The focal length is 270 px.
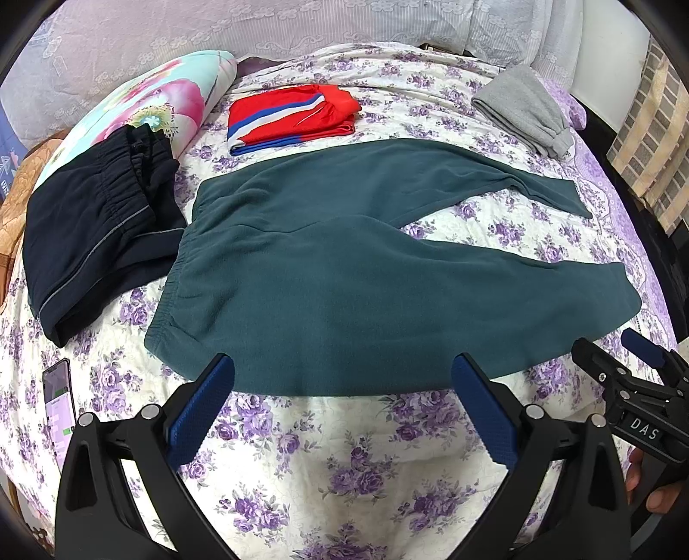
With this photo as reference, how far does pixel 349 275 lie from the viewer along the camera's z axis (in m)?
0.249

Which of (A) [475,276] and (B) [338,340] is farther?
(A) [475,276]

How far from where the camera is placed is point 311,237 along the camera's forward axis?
27.2 cm

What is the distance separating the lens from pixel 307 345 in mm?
218

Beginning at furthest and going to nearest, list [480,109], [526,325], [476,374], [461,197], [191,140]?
[480,109] → [191,140] → [461,197] → [526,325] → [476,374]

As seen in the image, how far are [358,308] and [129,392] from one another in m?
0.235

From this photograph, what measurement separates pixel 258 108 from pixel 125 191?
310 mm

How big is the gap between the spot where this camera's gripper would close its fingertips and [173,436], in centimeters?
9.0

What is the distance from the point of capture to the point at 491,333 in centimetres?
22.6

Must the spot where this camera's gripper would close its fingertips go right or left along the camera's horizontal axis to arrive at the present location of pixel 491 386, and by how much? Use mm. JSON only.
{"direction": "right", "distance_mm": 55}

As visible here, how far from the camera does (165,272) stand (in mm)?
247

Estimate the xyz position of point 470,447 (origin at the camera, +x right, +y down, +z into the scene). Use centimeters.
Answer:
(10.8, 13.8, 17.3)

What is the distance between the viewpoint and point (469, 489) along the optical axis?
0.151 metres

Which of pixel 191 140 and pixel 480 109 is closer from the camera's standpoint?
pixel 191 140

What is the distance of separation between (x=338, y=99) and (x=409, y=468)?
537 millimetres

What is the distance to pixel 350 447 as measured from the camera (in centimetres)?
17.9

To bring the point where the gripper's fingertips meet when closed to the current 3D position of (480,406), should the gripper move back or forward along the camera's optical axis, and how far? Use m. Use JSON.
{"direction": "back", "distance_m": 0.049}

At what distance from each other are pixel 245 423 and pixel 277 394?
39 millimetres

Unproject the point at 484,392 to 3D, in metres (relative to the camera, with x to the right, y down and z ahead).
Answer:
(0.051, 0.039, 0.080)

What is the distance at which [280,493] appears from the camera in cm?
15.8

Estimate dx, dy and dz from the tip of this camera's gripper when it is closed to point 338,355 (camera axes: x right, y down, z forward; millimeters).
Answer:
(-3, 25, 84)

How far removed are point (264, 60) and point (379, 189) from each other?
1.802 feet

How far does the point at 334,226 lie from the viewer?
0.271 metres

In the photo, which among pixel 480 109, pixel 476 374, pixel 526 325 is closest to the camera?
pixel 476 374

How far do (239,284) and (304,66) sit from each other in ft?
1.793

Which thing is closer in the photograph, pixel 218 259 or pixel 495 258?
pixel 218 259

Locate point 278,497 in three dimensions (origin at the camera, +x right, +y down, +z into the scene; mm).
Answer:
(-51, 171, 156)
